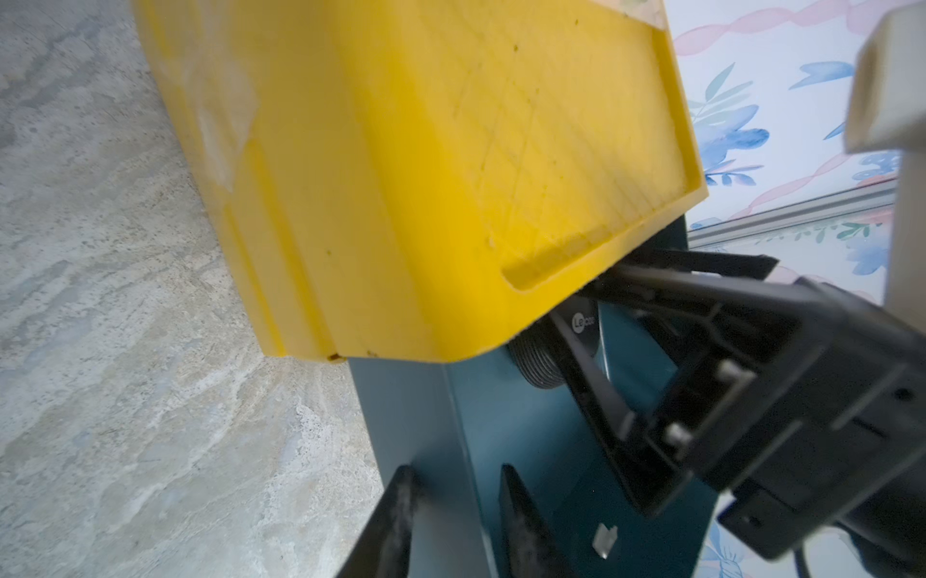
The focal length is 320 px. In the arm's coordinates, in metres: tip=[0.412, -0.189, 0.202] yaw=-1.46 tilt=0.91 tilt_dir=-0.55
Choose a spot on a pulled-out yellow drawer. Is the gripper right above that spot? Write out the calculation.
Pulled-out yellow drawer: pixel (435, 155)
Going straight down, the gripper lands at: (299, 410)
Gap right in the picture ≈ -0.036 m, after correcting for the viewing angle (in raw pixels, the point is right of the landing spot)
Gap up in the picture ≈ 0.063 m
Picture right, in the arm's axes = (cos(yaw), sin(yaw)) = (cos(-1.46), sin(-1.46)) = (0.111, -0.994)
Picture up, in the arm's axes = (-sin(yaw), cos(yaw)) = (0.994, 0.111)
Move = gap right · picture right + gap up · picture up = -0.036 · (0.111, -0.994) + 0.063 · (0.994, 0.111) = (0.059, 0.043) m
Target = tip + move = (0.412, -0.189) + (0.059, 0.043) = (0.471, -0.146) m
Length of the move = √(0.059² + 0.043²) = 0.073 m
Lined up (within 0.02 m)? 0.073 ≥ 0.02, so no
